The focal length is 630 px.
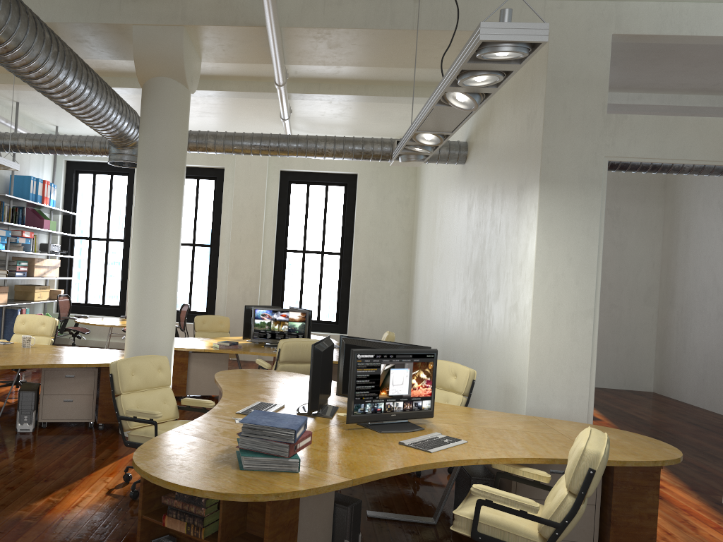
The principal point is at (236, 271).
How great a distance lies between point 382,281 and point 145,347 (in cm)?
738

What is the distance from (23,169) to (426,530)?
10069 mm

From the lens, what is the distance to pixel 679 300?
37.3 ft

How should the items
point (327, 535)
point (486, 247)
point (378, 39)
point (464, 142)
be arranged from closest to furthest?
point (327, 535)
point (378, 39)
point (486, 247)
point (464, 142)

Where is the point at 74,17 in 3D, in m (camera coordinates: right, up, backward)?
(-1.61, 2.53, -6.23)

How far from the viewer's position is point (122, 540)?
400cm

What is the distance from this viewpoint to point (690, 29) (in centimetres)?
559

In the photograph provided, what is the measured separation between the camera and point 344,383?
5151 mm

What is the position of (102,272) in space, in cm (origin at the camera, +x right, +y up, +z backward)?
(-408, -3, -1913)

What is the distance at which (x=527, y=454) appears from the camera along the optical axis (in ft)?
12.8

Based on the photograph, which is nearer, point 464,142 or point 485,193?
point 485,193

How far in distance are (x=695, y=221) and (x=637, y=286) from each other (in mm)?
1590

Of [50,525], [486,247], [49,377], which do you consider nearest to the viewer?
[50,525]

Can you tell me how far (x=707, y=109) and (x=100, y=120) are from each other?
305 inches

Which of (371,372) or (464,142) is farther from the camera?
(464,142)

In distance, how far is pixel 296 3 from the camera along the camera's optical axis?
599cm

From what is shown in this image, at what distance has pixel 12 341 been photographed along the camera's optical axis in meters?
8.37

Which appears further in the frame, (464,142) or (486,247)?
(464,142)

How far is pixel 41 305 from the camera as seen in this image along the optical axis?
13251 mm

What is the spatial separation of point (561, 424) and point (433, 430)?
1.26 meters

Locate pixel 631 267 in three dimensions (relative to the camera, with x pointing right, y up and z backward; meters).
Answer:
(7.65, 0.08, -12.12)

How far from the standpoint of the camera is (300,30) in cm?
606

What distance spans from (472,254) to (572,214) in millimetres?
2230
